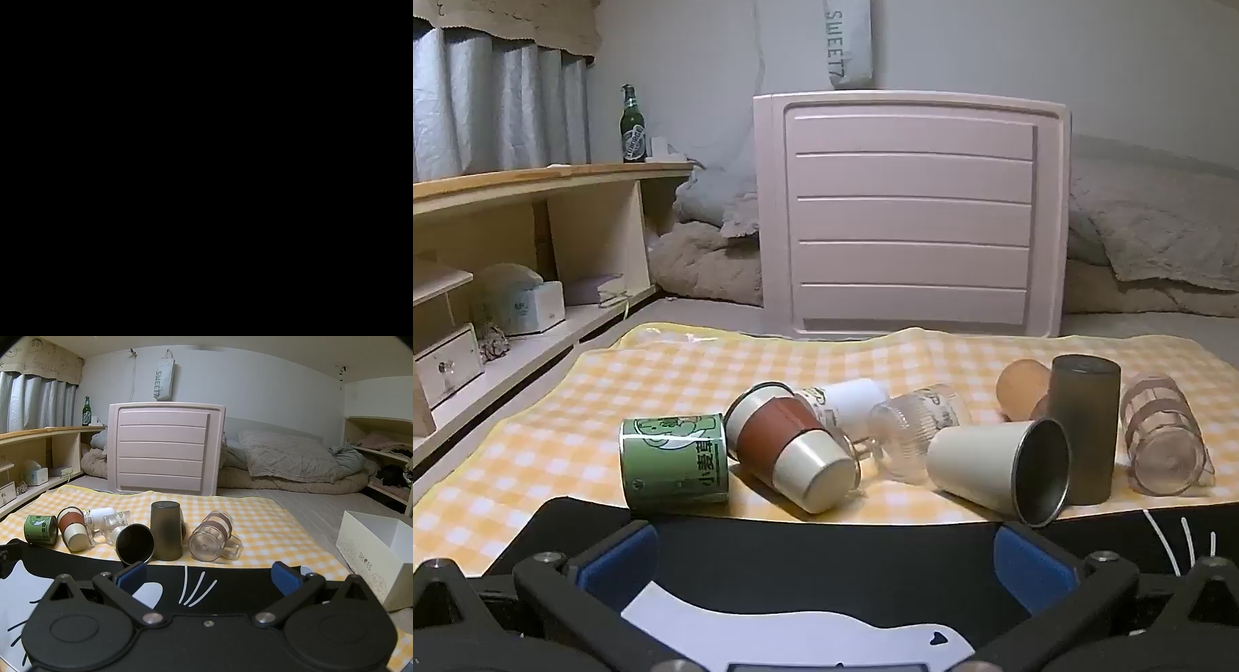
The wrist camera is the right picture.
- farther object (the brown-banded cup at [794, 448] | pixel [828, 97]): pixel [828, 97]
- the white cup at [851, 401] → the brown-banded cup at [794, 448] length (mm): 103
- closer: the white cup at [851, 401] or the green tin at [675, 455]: green tin
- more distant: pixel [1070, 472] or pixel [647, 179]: pixel [647, 179]
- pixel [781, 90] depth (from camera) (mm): 1267
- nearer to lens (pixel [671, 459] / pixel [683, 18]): pixel [671, 459]
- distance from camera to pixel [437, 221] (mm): 678
